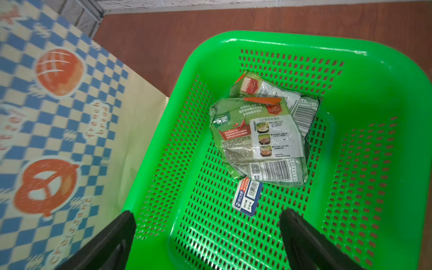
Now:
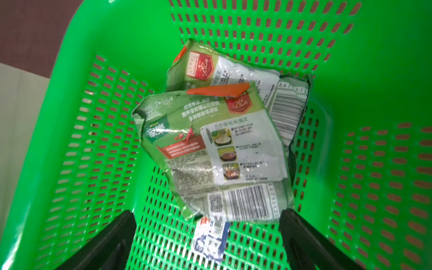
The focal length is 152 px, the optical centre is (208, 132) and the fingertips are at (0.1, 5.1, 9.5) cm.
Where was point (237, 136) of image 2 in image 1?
[272, 127]
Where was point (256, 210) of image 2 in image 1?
[282, 174]
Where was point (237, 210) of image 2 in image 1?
[269, 173]
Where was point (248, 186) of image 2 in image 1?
[277, 161]
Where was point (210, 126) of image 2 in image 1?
[256, 120]
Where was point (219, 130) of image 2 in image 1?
[262, 122]
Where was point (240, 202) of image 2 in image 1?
[271, 169]
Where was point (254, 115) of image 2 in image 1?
[283, 116]
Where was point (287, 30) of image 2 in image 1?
[306, 70]
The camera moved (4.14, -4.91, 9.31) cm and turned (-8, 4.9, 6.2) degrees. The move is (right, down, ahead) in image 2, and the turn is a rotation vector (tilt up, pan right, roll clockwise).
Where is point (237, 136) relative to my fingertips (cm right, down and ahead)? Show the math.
Same point in image 1: (272, 127)
Lens distortion: small
With the camera's turn undone = (272, 127) rotated by (8, -4.9, -6.2) degrees = (256, 100)
Shift in y = 100 - 136 = -36 px
Pixels from centre = 100 - 132 = -32 px
Depth = (focal length * move down - pixels from centre * move ahead) / shift = (152 * (-4.91) - (-32) * 9.31) / (-36) = (-746.32 - (-297.92)) / (-36) = -448.4 / (-36) = 12.5 cm
Right of the camera = (x - centre x) * depth / focal length = (237 - 208) * 12.5 / 152 = 2.4 cm
Down from the camera = (y - centre y) * depth / focal length = (136 - 132) * 12.5 / 152 = 0.3 cm
Offset = (right, down, depth) - fingertips = (2.4, 0.3, 12.5) - (0.1, 5.1, 9.5) = (2.3, -4.8, 3.0) cm
Would closing now pinch that exact spot? no
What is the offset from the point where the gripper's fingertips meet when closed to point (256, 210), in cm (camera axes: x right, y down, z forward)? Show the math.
Same point in image 1: (282, 174)
Lens distortion: small
With the camera's turn undone = (282, 174) rotated by (8, -4.9, -6.2) degrees = (268, 144)
Shift in y = 144 - 210 = -66 px
Pixels from centre = 144 - 132 = 12 px
Depth = (focal length * move down - pixels from centre * move ahead) / shift = (152 * (-4.91) - 12 * 9.31) / (-66) = (-746.32 - 111.72) / (-66) = -858.04 / (-66) = 13.0 cm
Right of the camera: about 4.1 cm
Down from the camera: about 6.2 cm
Offset = (right, down, depth) - fingertips = (4.1, 6.2, 13.0) - (0.1, 5.1, 9.5) = (4.0, 1.1, 3.5) cm
Would closing now pinch that exact spot? no
